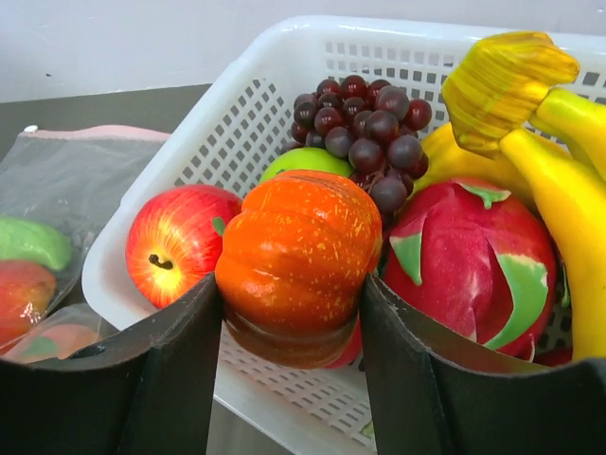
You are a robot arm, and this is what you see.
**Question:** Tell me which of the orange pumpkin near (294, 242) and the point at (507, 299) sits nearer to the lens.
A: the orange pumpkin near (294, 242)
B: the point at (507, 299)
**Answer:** A

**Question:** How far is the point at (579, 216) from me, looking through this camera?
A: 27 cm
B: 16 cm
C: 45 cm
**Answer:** B

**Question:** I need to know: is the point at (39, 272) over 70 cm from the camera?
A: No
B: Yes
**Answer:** A

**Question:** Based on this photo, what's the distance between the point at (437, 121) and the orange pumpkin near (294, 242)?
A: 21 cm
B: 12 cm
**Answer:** A

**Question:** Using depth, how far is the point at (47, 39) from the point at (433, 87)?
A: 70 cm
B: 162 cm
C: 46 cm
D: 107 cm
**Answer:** C

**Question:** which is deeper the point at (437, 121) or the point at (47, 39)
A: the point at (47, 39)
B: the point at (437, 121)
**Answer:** A

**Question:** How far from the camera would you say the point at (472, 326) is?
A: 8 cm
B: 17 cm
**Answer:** B

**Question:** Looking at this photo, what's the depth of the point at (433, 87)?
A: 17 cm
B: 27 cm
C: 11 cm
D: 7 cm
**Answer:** B

